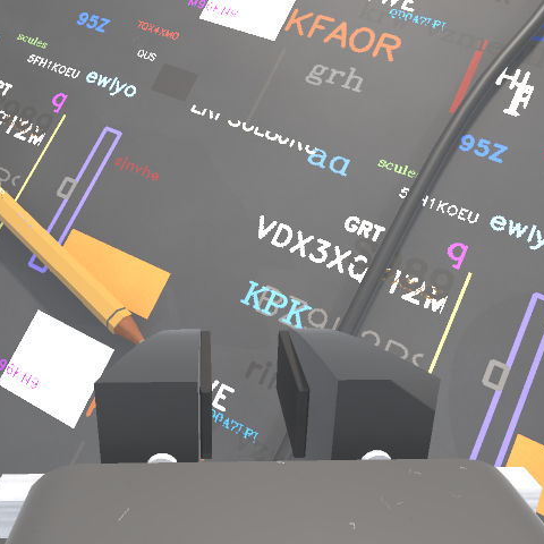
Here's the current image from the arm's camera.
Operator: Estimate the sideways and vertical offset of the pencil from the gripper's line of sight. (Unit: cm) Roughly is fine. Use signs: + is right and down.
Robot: -7, -2
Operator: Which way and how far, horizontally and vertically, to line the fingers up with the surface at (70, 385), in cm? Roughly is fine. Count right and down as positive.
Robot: -5, 2
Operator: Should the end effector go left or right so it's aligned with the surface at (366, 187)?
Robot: right
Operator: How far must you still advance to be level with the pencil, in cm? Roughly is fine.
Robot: 5
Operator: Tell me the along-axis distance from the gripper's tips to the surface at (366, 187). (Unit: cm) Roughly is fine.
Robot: 4
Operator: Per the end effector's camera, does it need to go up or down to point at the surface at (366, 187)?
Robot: up
